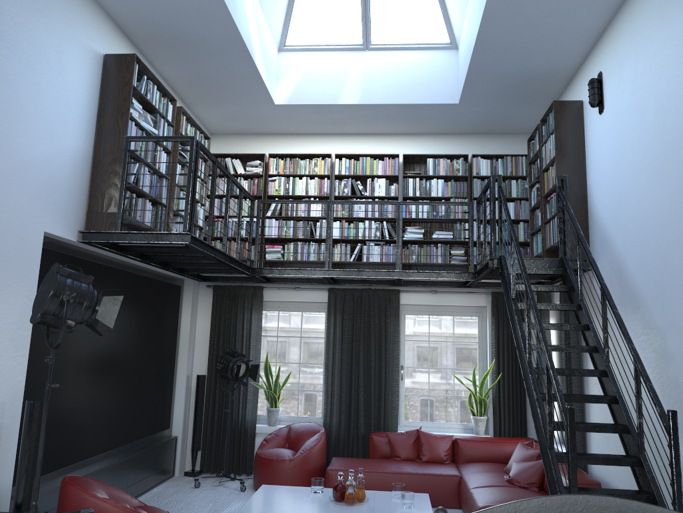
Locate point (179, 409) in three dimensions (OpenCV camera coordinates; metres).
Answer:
(-2.05, 2.22, 7.46)

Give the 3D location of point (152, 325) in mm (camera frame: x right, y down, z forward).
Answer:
(-2155, 1057, 6737)

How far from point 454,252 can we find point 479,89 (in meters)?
2.06

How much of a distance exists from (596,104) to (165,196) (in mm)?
4245

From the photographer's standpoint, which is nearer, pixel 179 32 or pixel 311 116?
pixel 179 32

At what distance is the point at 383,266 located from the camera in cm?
782

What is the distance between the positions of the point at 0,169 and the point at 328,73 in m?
4.25

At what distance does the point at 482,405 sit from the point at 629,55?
4435mm

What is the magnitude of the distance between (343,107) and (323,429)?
12.8 feet

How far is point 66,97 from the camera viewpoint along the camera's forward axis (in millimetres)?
4706

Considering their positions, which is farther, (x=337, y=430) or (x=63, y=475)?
(x=337, y=430)

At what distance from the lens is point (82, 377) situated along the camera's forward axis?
5233 mm

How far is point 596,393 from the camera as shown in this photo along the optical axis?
5.42 meters

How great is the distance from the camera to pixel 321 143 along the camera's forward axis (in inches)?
323

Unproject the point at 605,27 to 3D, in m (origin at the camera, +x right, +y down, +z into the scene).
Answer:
(2.36, -1.84, 5.30)

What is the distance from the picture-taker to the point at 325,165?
25.9ft

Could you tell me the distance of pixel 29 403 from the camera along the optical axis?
4.02 metres

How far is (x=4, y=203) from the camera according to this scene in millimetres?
3976

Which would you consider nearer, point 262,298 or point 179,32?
point 179,32

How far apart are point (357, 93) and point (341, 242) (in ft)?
6.22

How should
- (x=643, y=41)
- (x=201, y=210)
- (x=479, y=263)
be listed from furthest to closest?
(x=201, y=210), (x=479, y=263), (x=643, y=41)

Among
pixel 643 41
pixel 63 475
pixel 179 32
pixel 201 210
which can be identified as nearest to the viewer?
pixel 643 41

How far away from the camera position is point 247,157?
8.11 meters
